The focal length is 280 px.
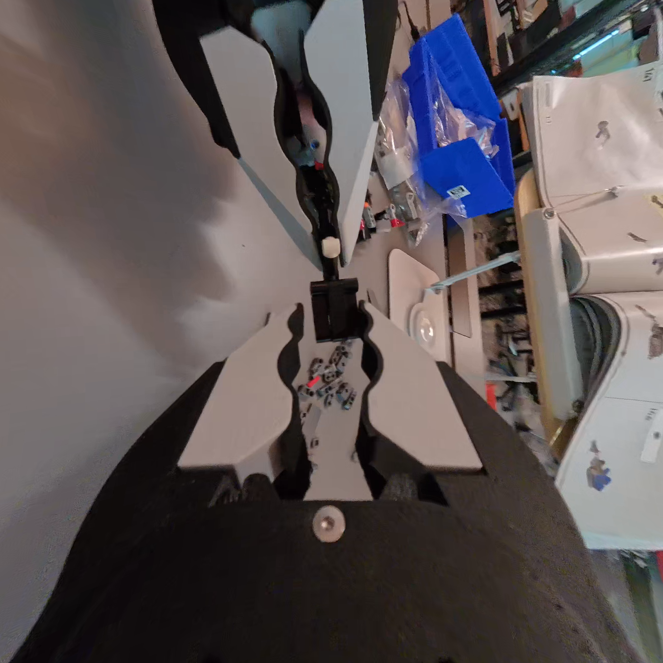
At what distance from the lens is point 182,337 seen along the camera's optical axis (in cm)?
19.0

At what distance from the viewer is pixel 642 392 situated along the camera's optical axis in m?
0.241

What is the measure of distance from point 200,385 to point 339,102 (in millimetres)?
124

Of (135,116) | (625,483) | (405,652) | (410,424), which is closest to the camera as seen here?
(405,652)

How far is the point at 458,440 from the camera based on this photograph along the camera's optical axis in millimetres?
68

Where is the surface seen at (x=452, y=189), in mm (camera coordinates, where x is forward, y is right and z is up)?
(538, 233, 276)

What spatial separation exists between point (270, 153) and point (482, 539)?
5.75 inches

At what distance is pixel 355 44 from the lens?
0.358 feet

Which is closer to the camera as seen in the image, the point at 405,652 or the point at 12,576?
the point at 405,652

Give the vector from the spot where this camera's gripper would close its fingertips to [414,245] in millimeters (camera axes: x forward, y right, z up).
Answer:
(286, 131, 121)

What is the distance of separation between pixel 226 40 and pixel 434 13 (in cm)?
95.6

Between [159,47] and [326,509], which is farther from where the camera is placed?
[159,47]

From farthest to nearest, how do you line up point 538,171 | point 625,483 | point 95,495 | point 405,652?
point 538,171 > point 625,483 > point 95,495 > point 405,652

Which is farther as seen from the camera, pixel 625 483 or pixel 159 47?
pixel 625 483

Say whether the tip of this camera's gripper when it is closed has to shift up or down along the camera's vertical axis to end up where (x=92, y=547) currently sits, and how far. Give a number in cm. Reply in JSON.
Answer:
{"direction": "down", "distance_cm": 5.3}

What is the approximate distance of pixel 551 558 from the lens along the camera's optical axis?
49 mm

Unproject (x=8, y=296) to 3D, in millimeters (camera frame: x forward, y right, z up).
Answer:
(137, -159, 17)

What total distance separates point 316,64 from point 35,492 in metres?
0.231

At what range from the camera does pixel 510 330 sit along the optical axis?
360.0cm

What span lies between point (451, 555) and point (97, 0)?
333 millimetres

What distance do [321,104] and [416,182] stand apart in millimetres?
367

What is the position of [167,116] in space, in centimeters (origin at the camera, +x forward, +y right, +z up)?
(20.3, -11.9, 15.7)

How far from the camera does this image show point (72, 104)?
164 millimetres

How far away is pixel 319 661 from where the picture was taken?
0.119 feet

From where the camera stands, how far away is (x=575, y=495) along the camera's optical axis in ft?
0.849

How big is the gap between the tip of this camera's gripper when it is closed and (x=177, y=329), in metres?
0.112

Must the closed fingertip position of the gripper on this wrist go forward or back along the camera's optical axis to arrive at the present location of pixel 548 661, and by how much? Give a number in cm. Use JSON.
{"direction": "back", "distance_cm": 11.6}
